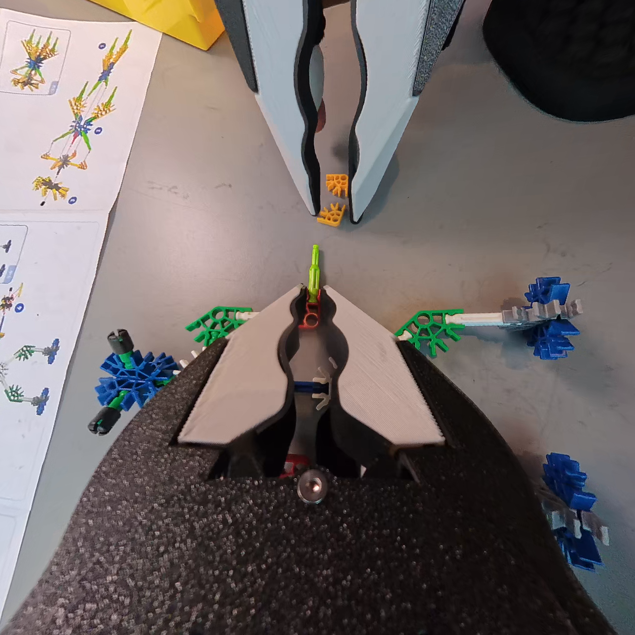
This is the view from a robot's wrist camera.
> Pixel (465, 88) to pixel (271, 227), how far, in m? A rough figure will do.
Going straight from pixel (465, 88) to pixel (271, 227) covers 0.16 metres.
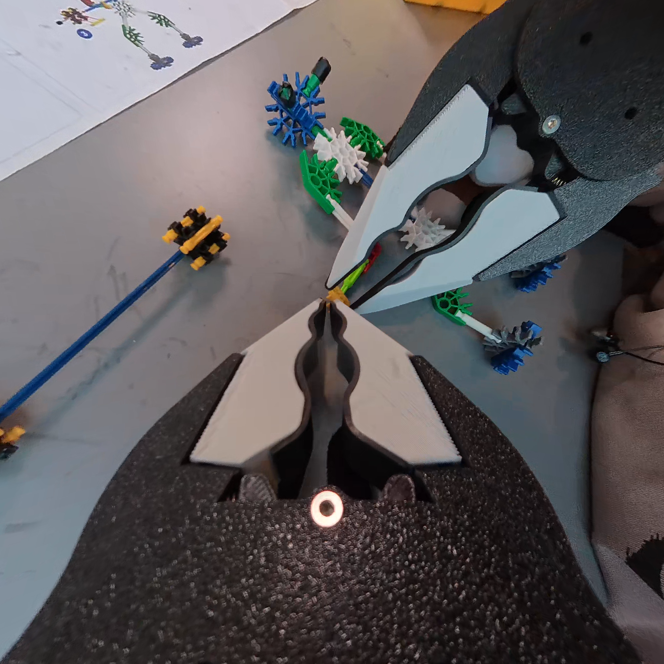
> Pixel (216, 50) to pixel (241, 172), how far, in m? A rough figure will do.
Going straight from pixel (216, 50) to pixel (241, 172) covers 0.10 metres.
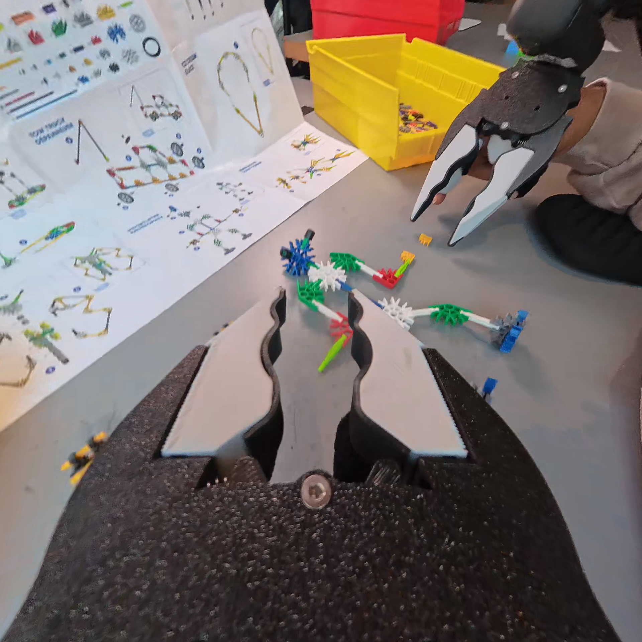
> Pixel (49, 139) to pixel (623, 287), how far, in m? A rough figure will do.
Going straight from pixel (49, 139) to pixel (623, 287) covers 0.62 metres.
